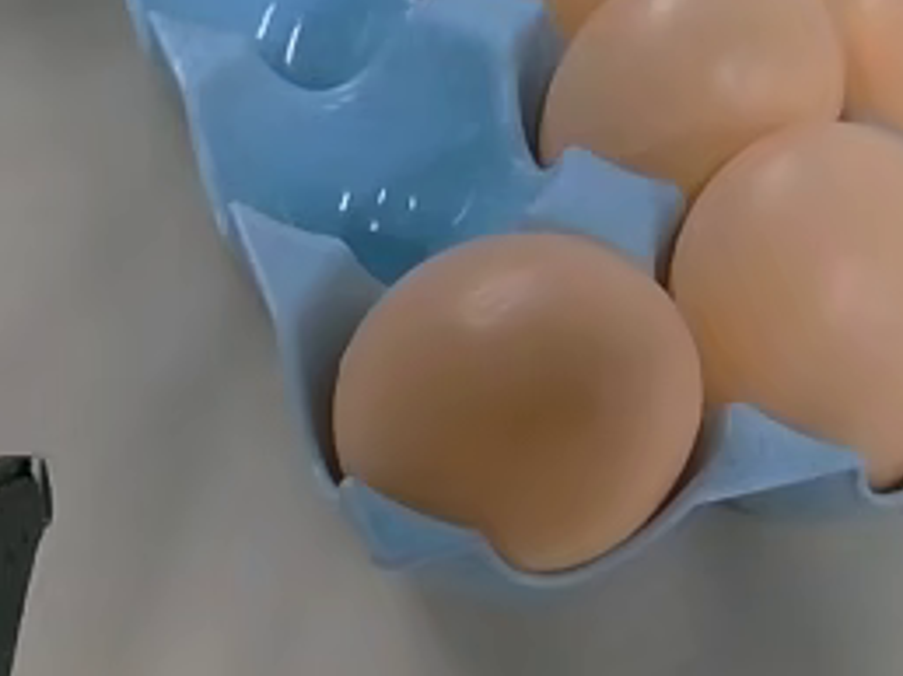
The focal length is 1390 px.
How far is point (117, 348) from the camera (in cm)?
20.2
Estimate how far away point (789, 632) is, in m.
0.178
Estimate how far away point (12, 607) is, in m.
0.096
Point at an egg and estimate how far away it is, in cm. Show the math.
Position in the image: (523, 401)
Edge pixels: (372, 308), (679, 468)
Size in pixels = √((679 − 372)² + (468 − 308)²) = 346 px
Actual size ≈ 3.9 cm
Distance from the camera = focal length × actual size ÷ size in pixels = 1390 × 3.9 ÷ 346 = 15.7 cm
